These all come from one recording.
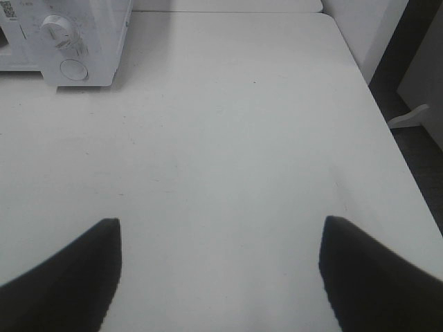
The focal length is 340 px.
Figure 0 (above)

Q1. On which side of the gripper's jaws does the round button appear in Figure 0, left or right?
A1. Left.

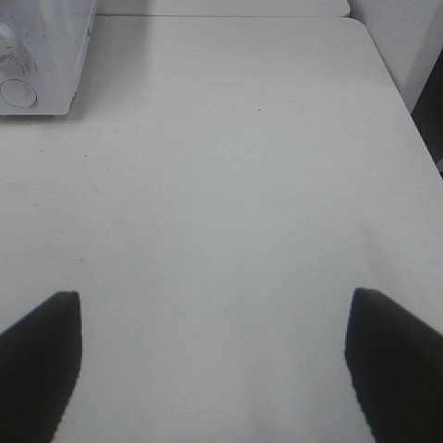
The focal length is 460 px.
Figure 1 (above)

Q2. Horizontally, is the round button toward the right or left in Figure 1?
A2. Left.

